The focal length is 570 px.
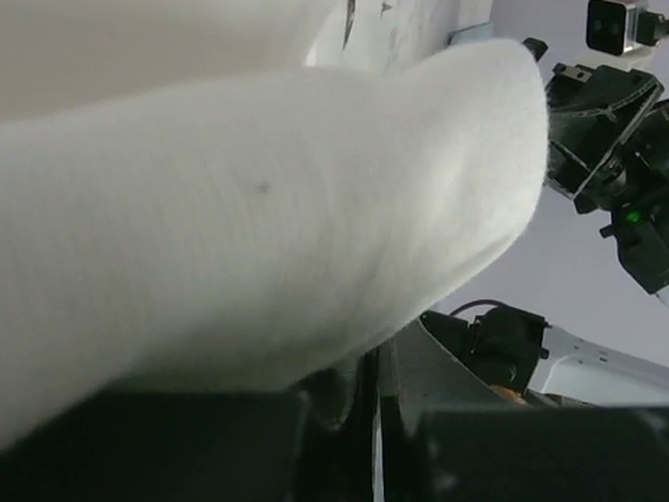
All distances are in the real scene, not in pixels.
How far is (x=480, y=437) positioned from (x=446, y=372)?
0.176 feet

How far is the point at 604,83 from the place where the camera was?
15.58 inches

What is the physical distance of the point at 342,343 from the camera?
0.302 feet

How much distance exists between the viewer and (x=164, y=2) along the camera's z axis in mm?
140

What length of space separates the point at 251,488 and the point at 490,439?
0.014 m

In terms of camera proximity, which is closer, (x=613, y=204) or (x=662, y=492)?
(x=662, y=492)

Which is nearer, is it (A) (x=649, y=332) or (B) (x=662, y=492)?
(B) (x=662, y=492)

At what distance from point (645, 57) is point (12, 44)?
1.486ft

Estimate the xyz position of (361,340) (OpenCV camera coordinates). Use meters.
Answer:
(0.005, 0.015, 0.095)

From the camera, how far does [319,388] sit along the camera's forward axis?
8.0 cm

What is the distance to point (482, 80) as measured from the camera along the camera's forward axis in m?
0.110

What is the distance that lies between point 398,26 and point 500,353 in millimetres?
392

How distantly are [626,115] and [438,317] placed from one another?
1.092ft

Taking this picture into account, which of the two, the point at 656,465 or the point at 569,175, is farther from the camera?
the point at 569,175

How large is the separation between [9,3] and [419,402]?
10.0cm

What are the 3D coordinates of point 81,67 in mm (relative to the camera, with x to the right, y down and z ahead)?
(-54, -39, 123)

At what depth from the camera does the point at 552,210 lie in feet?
2.802

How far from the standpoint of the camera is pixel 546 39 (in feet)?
2.380

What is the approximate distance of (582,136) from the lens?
0.382m

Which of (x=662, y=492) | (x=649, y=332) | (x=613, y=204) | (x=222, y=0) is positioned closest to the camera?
(x=662, y=492)

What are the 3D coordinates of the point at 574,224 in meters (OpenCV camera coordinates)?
(0.372, -0.040, 0.852)

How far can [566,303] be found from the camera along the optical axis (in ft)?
2.981

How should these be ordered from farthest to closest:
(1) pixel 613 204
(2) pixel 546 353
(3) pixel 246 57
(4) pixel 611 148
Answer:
(2) pixel 546 353 → (1) pixel 613 204 → (4) pixel 611 148 → (3) pixel 246 57
